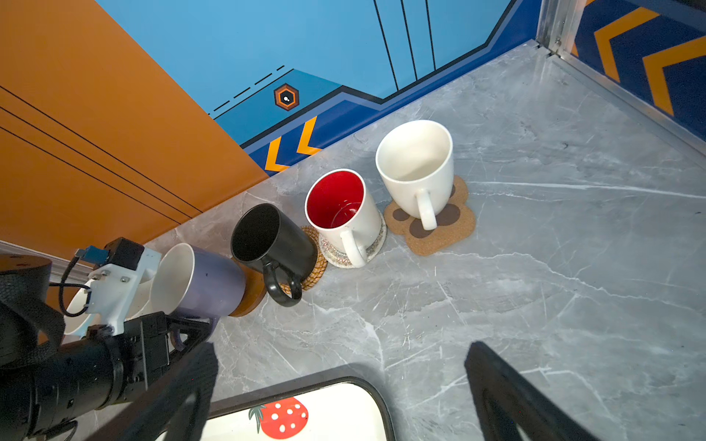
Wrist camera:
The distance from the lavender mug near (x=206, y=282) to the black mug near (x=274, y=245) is 4.1 inches.
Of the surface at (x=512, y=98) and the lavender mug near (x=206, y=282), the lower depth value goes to the lavender mug near (x=206, y=282).
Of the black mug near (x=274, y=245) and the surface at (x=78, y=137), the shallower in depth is the black mug near (x=274, y=245).
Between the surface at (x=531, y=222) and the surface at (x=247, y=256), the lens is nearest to the surface at (x=531, y=222).
